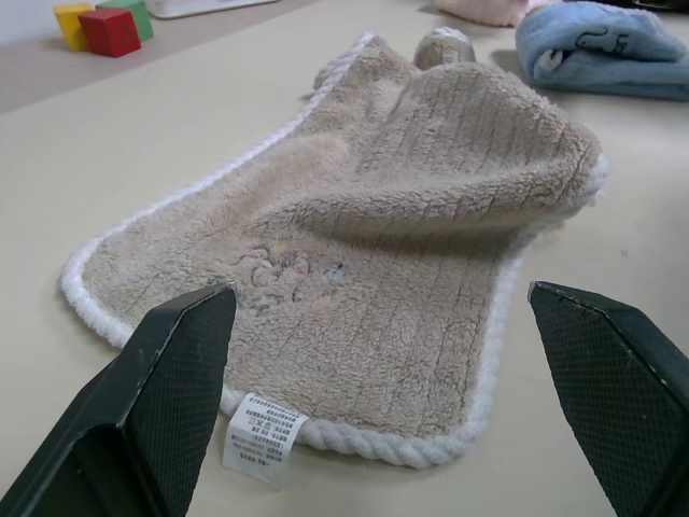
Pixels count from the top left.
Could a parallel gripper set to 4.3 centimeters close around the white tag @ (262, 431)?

Yes.

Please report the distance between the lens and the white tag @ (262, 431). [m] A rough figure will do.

About 0.14 meters.

